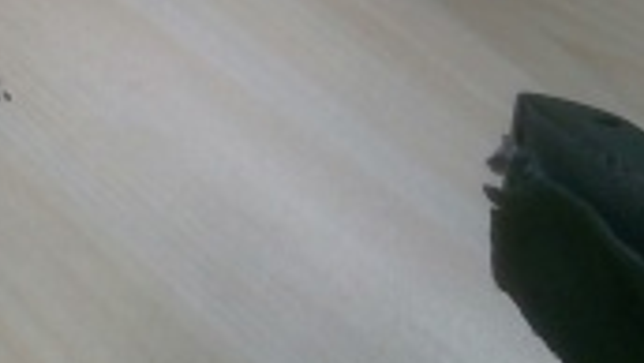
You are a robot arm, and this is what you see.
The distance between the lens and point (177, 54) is 20.8 centimetres.
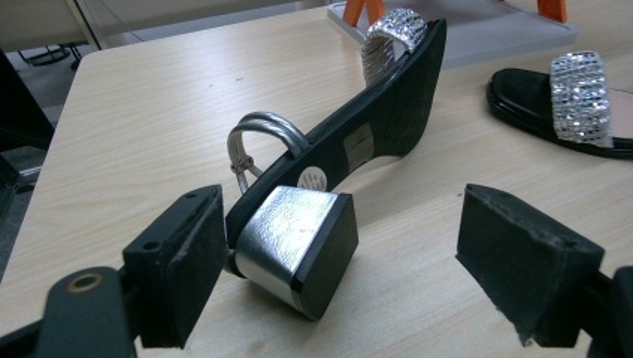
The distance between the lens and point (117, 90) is 36.7 centimetres.
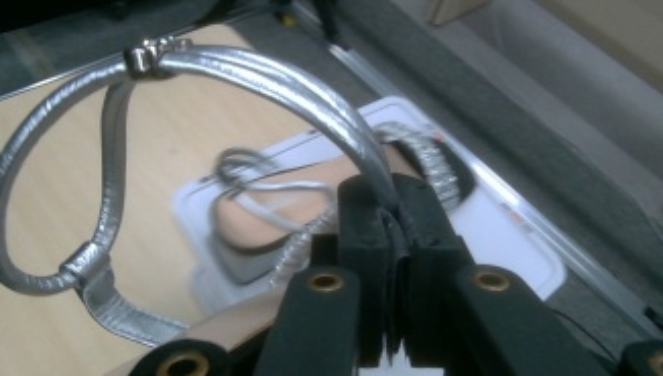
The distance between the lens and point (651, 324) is 130.0 centimetres.
